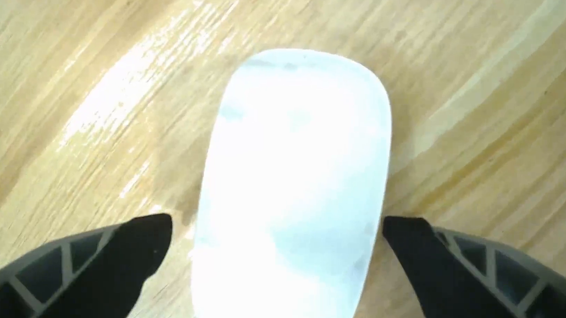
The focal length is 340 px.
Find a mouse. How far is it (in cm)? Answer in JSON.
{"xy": [294, 201], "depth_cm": 10.6}
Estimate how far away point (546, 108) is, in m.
0.110
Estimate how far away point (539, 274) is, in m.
0.063
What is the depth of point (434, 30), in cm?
11.3
